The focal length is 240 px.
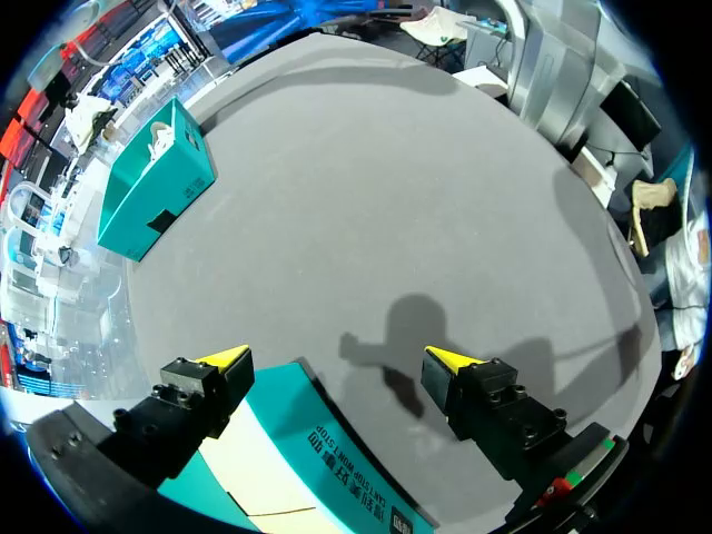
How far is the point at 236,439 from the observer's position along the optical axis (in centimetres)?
14.2

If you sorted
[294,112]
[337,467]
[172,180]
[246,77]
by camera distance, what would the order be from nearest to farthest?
[337,467]
[172,180]
[294,112]
[246,77]

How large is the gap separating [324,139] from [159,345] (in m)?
0.52

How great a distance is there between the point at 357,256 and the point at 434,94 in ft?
1.33

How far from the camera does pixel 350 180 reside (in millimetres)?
351

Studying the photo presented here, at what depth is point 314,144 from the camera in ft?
1.28

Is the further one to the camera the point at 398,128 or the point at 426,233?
the point at 398,128

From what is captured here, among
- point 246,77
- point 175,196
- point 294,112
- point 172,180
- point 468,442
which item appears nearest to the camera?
point 468,442

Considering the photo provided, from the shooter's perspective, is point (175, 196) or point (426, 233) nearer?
point (426, 233)

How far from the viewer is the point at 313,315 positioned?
30.3cm

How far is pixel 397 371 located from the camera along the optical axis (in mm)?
264

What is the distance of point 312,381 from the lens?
10.93 inches

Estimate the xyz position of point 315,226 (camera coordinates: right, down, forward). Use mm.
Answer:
(-49, -58, 339)

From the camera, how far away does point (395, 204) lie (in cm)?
32.6

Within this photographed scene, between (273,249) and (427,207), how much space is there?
0.23m

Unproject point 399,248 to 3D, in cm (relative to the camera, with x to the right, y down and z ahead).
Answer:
(6.8, -2.4, 30.7)

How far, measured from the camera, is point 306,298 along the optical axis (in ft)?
1.02

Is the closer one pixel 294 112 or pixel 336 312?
pixel 336 312

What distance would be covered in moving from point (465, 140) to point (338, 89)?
315 mm

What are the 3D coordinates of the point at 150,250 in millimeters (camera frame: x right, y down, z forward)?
(-469, -37, 412)

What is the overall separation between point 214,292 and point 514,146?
59.6cm

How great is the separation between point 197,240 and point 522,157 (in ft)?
2.06

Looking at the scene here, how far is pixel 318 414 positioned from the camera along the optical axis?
0.756 feet
